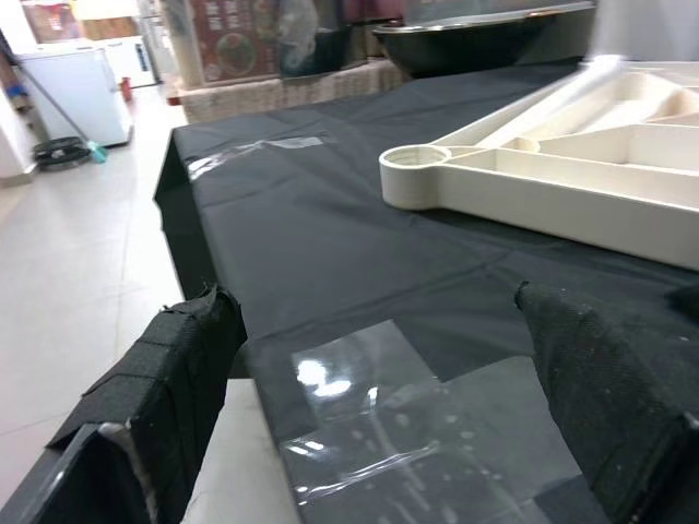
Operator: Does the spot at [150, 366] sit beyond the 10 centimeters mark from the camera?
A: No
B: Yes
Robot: A
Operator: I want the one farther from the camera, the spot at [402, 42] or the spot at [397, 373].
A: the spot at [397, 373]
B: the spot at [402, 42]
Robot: B
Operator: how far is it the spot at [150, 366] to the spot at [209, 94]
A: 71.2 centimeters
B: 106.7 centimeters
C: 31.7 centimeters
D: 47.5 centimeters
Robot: B
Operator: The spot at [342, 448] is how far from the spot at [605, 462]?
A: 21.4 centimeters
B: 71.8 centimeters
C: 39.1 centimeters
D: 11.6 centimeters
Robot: D
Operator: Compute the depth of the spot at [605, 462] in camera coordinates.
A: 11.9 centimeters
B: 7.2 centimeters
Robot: B
